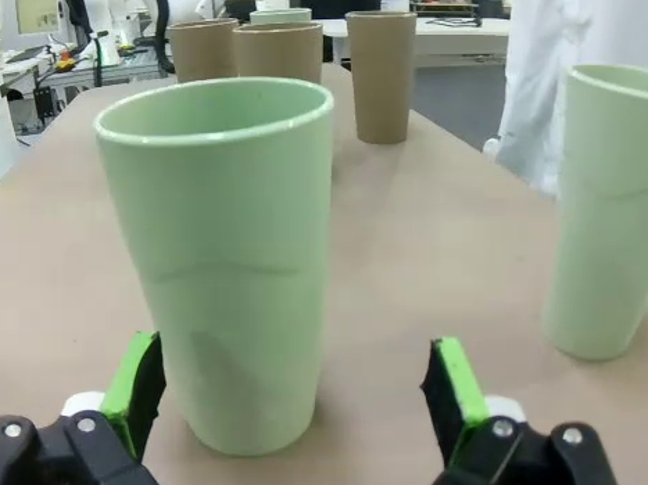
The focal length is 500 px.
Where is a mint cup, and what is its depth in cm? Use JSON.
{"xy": [217, 165], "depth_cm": 14.9}
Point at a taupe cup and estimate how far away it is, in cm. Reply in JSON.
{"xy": [380, 36], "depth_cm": 54.9}
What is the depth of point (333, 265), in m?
0.372
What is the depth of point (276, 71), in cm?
44.9
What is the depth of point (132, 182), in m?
0.159
